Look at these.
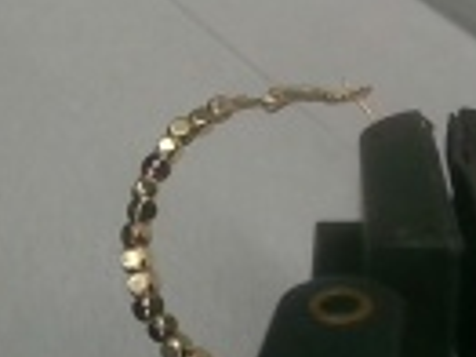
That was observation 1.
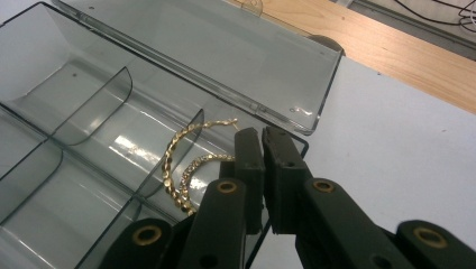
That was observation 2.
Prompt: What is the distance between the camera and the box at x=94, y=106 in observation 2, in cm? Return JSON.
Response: {"answer_cm": 14.8}

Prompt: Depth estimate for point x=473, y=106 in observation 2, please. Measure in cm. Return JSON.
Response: {"answer_cm": 22.5}

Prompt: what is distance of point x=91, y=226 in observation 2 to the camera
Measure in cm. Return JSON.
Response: {"answer_cm": 13.4}

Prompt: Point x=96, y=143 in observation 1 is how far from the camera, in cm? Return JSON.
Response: {"answer_cm": 20.8}

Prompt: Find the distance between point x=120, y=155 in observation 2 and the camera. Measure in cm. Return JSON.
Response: {"answer_cm": 15.1}

